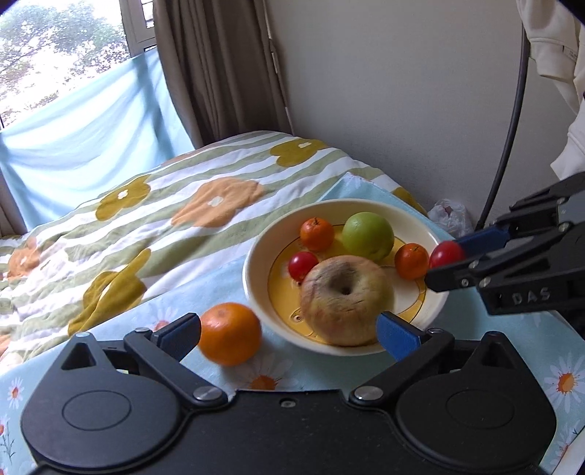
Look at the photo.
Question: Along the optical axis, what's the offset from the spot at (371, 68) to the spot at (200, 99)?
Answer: ~0.467 meters

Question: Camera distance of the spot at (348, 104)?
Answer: ~0.923 meters

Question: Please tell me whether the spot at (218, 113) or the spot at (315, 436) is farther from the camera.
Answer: The spot at (218, 113)

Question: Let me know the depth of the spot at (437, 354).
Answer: ~0.076 meters

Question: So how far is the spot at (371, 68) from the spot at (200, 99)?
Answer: ~0.878 meters

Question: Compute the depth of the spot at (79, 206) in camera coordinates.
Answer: ~0.962 meters

